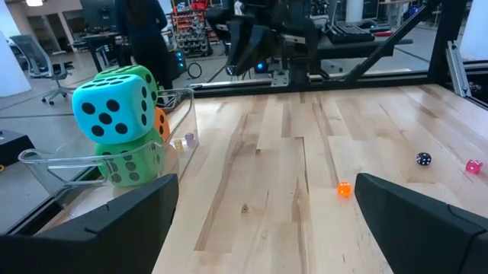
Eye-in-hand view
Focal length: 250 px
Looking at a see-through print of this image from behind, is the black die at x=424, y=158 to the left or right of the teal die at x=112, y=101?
Left.
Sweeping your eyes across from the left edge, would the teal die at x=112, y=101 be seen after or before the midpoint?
Before.
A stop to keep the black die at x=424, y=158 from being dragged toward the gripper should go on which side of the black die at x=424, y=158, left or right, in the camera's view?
Left.
